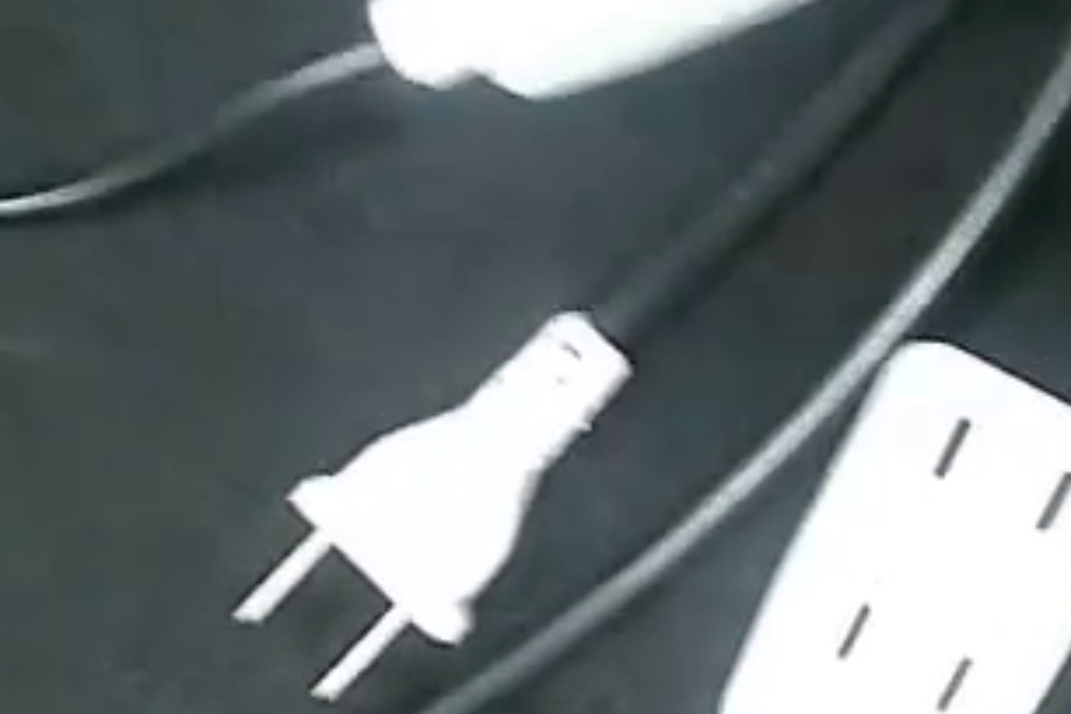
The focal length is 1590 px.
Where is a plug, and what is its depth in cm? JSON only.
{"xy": [425, 512], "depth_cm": 17.5}
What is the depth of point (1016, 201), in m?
0.175
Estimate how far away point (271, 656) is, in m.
0.189
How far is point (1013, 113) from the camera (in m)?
0.175
